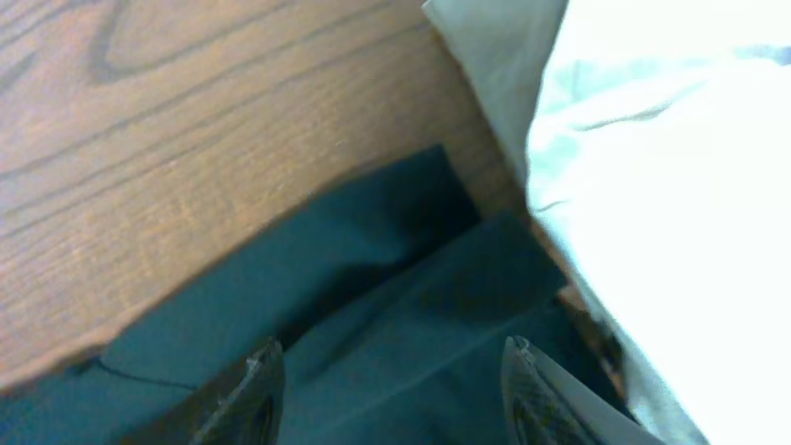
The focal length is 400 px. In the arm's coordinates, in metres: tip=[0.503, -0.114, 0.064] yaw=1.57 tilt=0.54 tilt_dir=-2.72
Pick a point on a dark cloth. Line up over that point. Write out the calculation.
Dark cloth: at (391, 286)
Where the gripper would land: (431, 318)
Error right in the image ~ -0.018 m
Error up in the image ~ 0.012 m
Image right, in the arm's axes = (cos(yaw), sin(yaw)) = (cos(1.57), sin(1.57)) = (0.001, 1.000)
Image up, in the arm's axes = (-sin(yaw), cos(yaw)) = (-1.000, 0.001)
Move = error right * image right + error up * image up = -0.018 * (0.001, 1.000) + 0.012 * (-1.000, 0.001) = (-0.012, -0.018) m
New position = tip + move = (0.503, -0.114) + (-0.012, -0.018) = (0.491, -0.132) m
Distance to move = sqrt((-0.012)**2 + (-0.018)**2) = 0.022 m
Already lined up (within 0.02 m)? 0.022 >= 0.02, so no
